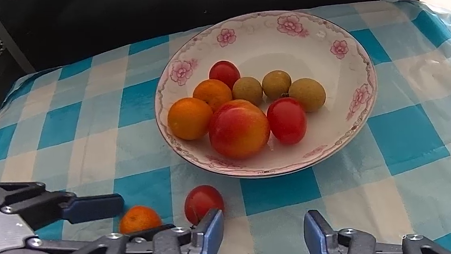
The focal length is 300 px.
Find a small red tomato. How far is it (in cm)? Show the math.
Location: (288, 119)
Opposite edges: (281, 98), (294, 144)
Size in pixels = sqrt((294 - 281)^2 + (144 - 98)^2) = 48 px
True size: about 3.5 cm
Depth = focal length * true size / size in pixels = 300 * 3.5 / 48 = 21.9 cm
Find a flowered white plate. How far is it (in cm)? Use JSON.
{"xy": [301, 44], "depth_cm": 28.0}
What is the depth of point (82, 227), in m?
0.22
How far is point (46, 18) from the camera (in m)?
0.32
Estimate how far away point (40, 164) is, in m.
0.26
